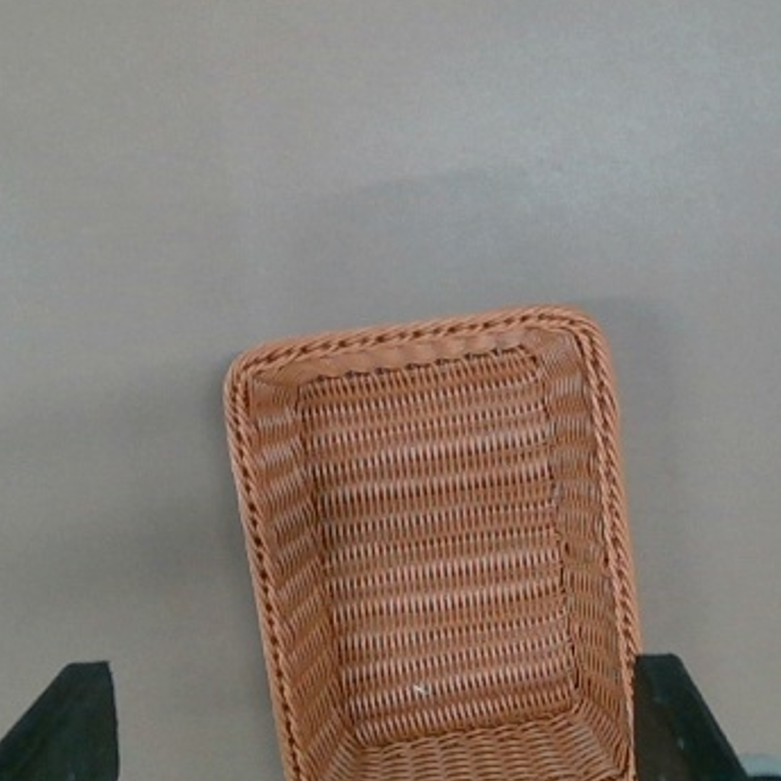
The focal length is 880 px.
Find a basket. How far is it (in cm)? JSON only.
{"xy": [425, 468], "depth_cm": 60.7}
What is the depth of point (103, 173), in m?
0.591
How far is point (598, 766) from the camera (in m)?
0.578
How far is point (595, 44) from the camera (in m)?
0.578
